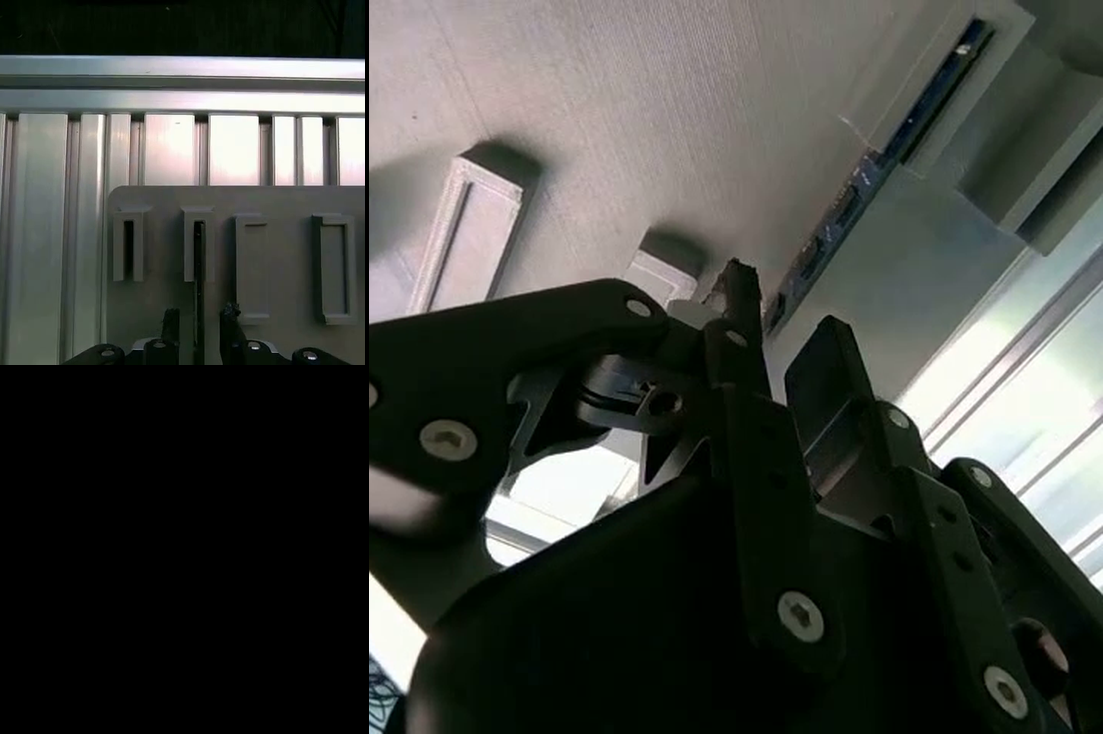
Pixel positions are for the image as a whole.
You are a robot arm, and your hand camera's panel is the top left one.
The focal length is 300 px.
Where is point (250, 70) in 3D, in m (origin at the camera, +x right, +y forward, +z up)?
(0.042, 0.189, 0.070)

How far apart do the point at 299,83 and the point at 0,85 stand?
0.188 metres

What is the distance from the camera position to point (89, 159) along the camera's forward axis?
18.3cm

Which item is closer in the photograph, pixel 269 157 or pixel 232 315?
pixel 232 315

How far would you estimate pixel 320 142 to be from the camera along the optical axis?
189 millimetres

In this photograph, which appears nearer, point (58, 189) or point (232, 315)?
point (232, 315)

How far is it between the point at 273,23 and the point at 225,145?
1.022m

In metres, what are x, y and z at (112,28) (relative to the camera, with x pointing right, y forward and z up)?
(-0.236, 1.003, 0.519)

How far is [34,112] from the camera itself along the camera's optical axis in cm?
18.4

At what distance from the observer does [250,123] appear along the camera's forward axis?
188 millimetres

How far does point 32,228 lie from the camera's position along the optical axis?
17.9 centimetres

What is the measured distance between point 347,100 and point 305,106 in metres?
0.027

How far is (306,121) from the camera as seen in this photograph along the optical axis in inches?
7.47

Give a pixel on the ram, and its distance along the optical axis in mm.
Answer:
[198, 259], 157 mm

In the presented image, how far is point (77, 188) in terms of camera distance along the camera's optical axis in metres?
0.182

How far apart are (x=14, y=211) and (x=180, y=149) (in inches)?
4.23

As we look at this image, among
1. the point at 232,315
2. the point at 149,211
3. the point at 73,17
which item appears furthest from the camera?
the point at 73,17

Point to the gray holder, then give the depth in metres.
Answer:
(280,200), 0.177 metres

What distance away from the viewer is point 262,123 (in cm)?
19.1
